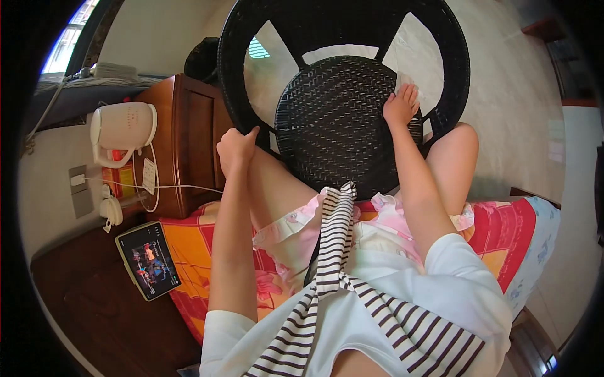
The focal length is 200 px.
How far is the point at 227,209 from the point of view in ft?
0.995

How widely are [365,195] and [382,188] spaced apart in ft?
0.181

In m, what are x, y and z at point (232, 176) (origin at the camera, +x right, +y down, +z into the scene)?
(-0.155, -0.026, 0.343)

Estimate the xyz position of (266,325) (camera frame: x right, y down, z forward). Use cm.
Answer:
(-6.0, 17.0, 19.7)

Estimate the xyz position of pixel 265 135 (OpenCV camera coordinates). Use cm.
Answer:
(-12.9, -14.7, 48.8)

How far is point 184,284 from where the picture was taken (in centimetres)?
59.2

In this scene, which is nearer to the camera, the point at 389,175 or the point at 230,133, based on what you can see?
the point at 230,133

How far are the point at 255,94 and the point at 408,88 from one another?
76.5cm

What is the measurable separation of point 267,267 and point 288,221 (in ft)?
0.737

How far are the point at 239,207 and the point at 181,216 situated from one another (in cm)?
35.2

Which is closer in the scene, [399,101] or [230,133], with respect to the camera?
[230,133]

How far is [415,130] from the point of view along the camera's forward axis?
1.637ft

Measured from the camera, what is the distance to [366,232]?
375mm

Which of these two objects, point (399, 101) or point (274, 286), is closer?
point (399, 101)

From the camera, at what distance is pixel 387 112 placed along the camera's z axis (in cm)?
44.3

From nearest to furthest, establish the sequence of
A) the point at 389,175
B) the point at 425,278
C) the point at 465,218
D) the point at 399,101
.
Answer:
the point at 425,278 → the point at 465,218 → the point at 399,101 → the point at 389,175

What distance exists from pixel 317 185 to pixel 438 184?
31.8cm

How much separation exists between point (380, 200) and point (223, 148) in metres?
0.389

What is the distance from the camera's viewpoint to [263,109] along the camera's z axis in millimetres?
892

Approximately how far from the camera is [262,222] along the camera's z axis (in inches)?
15.79

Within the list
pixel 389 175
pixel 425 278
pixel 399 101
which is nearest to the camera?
pixel 425 278

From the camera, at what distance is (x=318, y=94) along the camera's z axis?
0.500 metres

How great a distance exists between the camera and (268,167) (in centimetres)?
42.8
